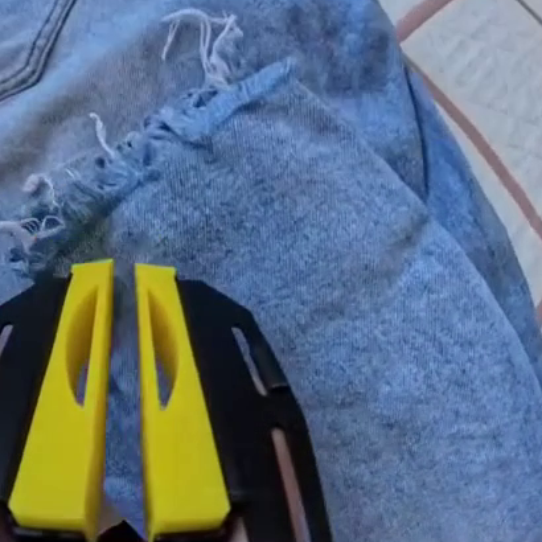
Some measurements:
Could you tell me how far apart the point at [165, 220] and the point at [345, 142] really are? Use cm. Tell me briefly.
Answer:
The point at [165, 220] and the point at [345, 142] are 11 cm apart.
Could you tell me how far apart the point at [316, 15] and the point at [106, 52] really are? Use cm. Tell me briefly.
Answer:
The point at [316, 15] and the point at [106, 52] are 15 cm apart.
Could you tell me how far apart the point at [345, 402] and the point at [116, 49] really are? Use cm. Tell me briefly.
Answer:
The point at [345, 402] and the point at [116, 49] are 27 cm apart.
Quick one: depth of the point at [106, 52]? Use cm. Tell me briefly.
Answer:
The depth of the point at [106, 52] is 23 cm.
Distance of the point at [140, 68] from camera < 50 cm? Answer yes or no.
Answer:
Yes
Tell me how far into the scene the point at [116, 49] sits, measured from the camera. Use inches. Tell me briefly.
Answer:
The z-distance from the camera to the point at [116, 49] is 9 in.
